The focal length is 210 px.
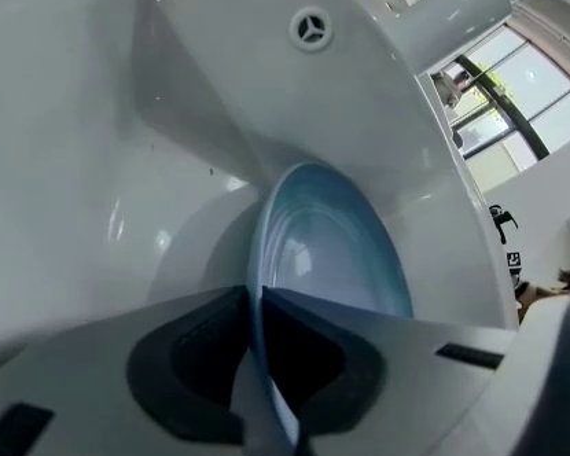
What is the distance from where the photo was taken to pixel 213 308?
3.47 inches

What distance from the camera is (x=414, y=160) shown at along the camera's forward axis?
208 millimetres

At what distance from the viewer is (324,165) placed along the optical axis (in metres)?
0.18

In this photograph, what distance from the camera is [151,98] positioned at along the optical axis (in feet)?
0.30

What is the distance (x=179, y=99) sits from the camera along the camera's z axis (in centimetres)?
10.1

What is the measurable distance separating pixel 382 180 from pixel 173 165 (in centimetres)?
20.8

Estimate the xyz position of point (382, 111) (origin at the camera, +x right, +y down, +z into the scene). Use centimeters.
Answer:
(8.4, -9.1, 15.0)

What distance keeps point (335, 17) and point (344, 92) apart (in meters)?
0.05

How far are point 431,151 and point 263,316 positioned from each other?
242mm

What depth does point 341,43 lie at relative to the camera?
0.10m

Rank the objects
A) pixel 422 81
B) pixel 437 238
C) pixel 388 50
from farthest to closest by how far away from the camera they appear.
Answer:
pixel 437 238 → pixel 422 81 → pixel 388 50

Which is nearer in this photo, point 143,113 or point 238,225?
point 143,113

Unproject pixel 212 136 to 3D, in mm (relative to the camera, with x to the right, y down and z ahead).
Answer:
(-51, -65, 131)

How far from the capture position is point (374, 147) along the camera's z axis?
0.18 metres

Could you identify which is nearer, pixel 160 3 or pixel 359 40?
pixel 160 3

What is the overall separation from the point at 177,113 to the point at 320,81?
0.326 ft

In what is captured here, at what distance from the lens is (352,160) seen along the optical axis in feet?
0.61

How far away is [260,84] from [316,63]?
40 millimetres

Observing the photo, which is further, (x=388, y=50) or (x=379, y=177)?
(x=379, y=177)

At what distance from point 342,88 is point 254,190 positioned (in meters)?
0.11

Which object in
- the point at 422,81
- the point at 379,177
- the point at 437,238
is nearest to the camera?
the point at 422,81

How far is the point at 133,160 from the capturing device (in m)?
0.09

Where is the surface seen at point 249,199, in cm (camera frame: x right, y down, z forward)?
(-3.0, -2.3, 17.1)
